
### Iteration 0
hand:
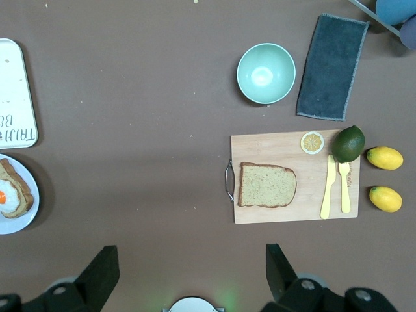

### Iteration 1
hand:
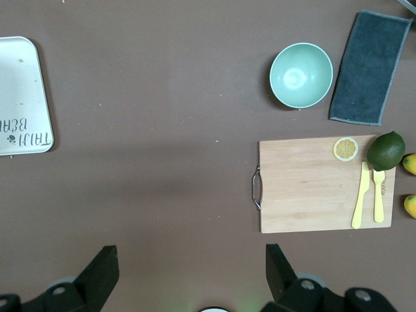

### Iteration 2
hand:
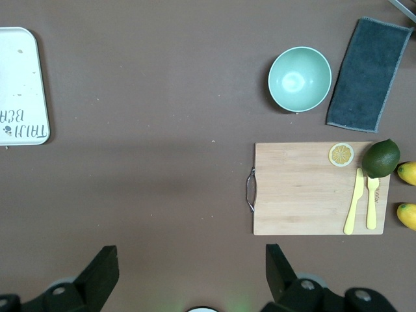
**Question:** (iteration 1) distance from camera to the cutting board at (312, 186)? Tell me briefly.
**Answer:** 0.614 meters or so.

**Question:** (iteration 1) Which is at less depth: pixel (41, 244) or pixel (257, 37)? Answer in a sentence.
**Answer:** That would be pixel (257, 37).

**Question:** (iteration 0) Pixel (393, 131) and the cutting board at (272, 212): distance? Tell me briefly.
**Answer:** About 0.371 meters.

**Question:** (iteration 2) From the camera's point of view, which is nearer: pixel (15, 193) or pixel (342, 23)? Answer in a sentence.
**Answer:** Pixel (342, 23) is the nearer one.

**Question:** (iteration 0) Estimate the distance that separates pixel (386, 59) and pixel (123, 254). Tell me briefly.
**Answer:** Roughly 0.853 meters.

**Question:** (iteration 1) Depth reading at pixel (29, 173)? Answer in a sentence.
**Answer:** It's roughly 0.631 meters from the lens.

